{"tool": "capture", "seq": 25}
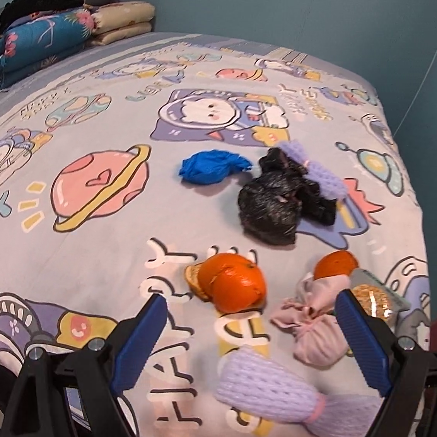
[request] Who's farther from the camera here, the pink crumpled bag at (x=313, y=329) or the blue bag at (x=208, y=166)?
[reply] It's the blue bag.
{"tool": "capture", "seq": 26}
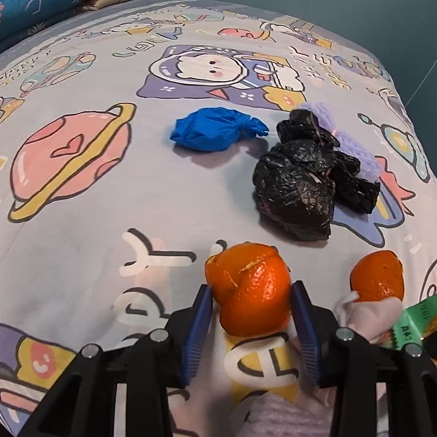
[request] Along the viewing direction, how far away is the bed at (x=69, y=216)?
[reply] Roughly 14.7 cm from the viewpoint.
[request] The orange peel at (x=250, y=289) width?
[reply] Around 4.0 cm, I'd say.
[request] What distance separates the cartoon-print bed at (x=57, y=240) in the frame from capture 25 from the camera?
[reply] Maybe 20.3 cm.
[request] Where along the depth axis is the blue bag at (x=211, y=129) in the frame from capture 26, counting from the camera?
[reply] Roughly 18.7 cm from the viewpoint.
